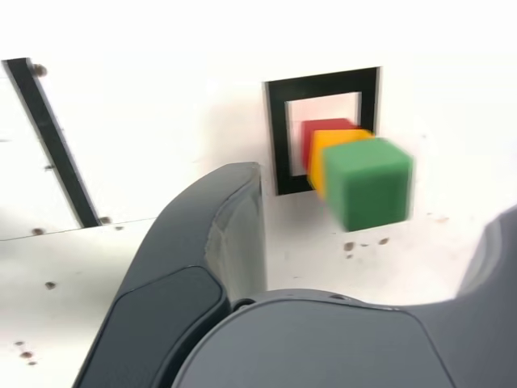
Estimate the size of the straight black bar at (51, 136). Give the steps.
Actual size ~ 14.8 cm
Endpoints: (15, 59), (93, 226)
Apparent size = sqrt((93 - 15)**2 + (226 - 59)**2) = 184 px
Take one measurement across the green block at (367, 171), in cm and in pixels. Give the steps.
Actual size ~ 5.5 cm
Endpoints: (363, 140), (376, 225)
Apparent size = sqrt((376 - 363)**2 + (225 - 140)**2) = 86 px
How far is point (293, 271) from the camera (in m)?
0.352
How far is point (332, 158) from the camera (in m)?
0.195
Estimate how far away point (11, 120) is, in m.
0.248
